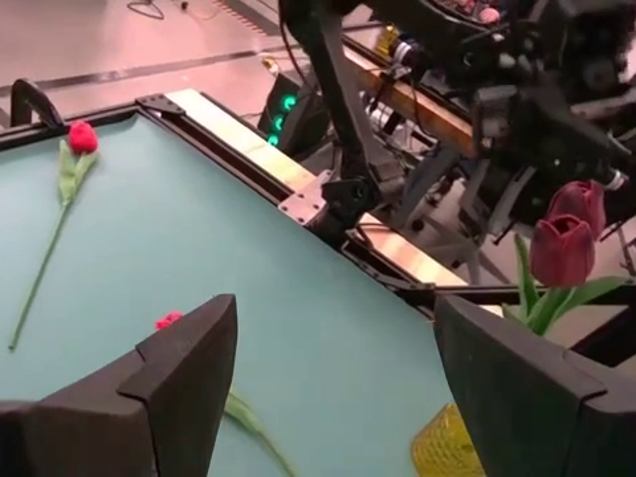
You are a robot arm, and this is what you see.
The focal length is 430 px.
- Looking at this image, is the gripper to the left of the green leaf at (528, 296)? (Y/N)
= Y.
- Where the green leaf at (528, 296) currently is, that's where the bright red tulip at (578, 199) should go; what's the move in the camera's left/right, up/down and forward/back directions? I need it in inches.
= left: 0.4; down: 2.7; forward: 1.7
